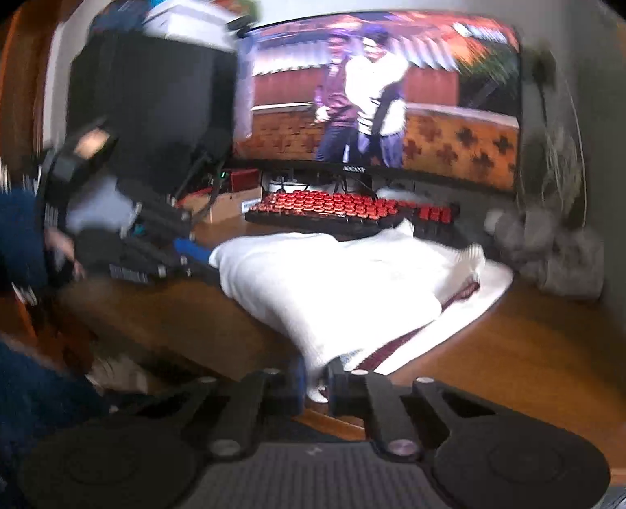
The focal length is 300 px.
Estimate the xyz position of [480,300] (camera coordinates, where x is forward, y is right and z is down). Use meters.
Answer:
(0.265, 0.166, 0.042)

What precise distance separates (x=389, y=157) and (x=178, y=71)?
474 millimetres

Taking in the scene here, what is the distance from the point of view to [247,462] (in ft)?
0.161

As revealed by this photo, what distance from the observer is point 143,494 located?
3.5 cm

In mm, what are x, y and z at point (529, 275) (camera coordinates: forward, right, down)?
(304, 266, 19)

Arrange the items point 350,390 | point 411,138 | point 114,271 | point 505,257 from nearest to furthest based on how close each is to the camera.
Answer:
1. point 350,390
2. point 114,271
3. point 505,257
4. point 411,138

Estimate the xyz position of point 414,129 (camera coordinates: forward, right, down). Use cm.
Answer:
(47.6, 17.4, -22.2)

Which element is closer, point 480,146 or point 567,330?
point 567,330

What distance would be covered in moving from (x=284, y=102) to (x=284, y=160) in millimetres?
128

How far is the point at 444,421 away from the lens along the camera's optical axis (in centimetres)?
6.0

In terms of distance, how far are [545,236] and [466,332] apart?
0.624ft

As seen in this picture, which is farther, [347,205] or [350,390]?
[347,205]

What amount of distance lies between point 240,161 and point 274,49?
0.273 metres

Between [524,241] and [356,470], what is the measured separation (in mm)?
374

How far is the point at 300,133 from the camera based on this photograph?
22.80 inches

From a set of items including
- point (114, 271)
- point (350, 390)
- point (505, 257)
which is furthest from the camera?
point (505, 257)

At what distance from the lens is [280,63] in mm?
559

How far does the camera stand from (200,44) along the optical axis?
53.8 centimetres

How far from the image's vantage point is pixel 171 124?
0.548 metres

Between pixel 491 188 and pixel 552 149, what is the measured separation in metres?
0.140

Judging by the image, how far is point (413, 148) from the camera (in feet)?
1.598

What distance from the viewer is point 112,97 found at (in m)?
0.413

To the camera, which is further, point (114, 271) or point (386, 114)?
point (386, 114)
